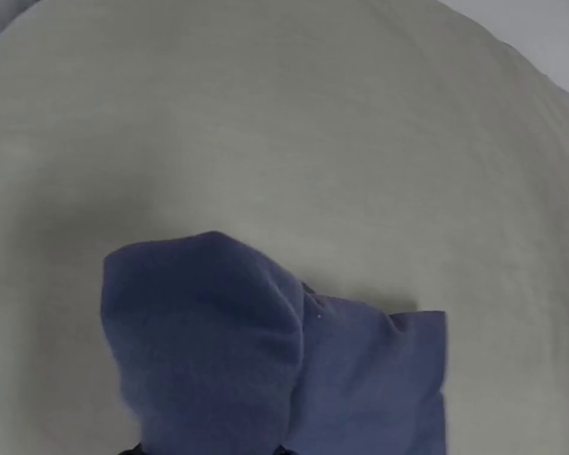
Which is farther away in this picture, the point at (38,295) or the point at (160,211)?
the point at (160,211)
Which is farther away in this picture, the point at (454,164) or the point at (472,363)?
the point at (454,164)
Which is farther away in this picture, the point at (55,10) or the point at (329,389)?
the point at (55,10)
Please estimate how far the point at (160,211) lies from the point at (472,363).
about 10.2 inches
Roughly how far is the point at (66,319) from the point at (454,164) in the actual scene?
about 14.6 inches
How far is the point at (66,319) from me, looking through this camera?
about 6.1 inches
